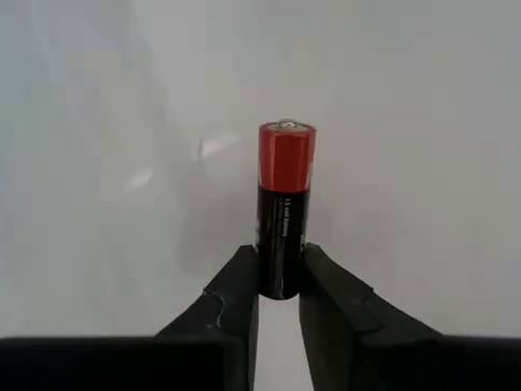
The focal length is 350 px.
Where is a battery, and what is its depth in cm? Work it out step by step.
Position in the image: (283, 205)
Edges: (257, 207), (307, 211)
Size in pixels = sqrt((307 - 257)**2 + (211 - 207)**2) = 50 px
Real size ~ 1.3 cm
Distance from the camera = focal length * real size / size in pixels = 350 * 1.3 / 50 = 9.1 cm
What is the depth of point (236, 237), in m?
0.17
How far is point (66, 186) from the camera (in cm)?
18.4
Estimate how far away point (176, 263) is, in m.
0.18
